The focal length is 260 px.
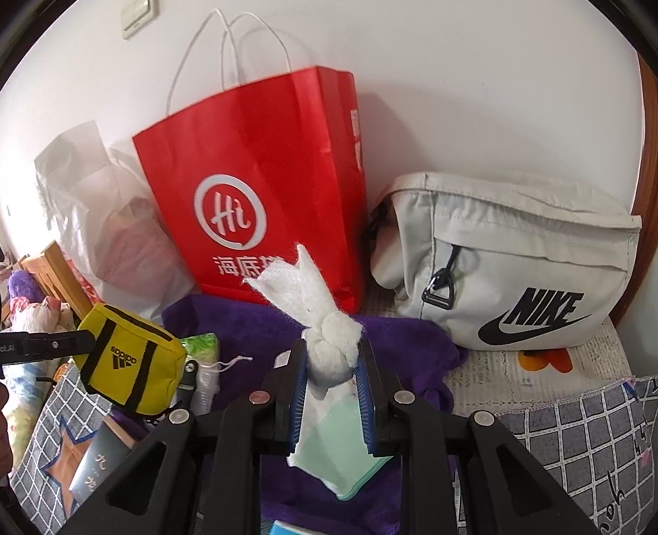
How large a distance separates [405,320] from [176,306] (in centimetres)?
29.8

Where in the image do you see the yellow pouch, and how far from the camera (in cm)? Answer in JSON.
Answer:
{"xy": [131, 361], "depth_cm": 15.1}

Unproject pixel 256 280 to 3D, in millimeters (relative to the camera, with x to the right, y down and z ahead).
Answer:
(-45, 8, 158)

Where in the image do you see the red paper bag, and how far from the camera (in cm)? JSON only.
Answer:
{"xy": [258, 181], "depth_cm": 21.8}

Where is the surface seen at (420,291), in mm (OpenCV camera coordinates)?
(91, 23, 250)

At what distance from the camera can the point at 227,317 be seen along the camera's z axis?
319 mm

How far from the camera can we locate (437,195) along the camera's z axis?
0.679 ft

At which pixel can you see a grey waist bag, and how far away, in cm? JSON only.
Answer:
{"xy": [510, 263], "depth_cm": 19.3}

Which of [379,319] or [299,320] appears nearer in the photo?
[299,320]

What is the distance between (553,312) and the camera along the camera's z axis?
0.189 metres

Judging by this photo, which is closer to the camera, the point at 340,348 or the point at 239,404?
the point at 239,404

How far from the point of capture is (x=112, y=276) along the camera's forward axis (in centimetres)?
26.2

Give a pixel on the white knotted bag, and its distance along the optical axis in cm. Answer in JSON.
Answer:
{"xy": [333, 344], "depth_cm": 10.7}

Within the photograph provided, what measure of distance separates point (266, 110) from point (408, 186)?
136mm

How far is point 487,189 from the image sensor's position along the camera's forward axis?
0.619ft

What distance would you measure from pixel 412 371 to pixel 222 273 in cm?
24.2

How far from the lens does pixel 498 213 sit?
18.9 centimetres

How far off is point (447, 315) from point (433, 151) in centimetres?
19.1

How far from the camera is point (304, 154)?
0.648 ft

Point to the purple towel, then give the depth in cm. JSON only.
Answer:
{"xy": [249, 327], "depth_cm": 31.0}

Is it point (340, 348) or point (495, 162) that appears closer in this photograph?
point (340, 348)

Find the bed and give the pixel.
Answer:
(583,421)

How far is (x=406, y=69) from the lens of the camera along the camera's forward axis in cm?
22.6
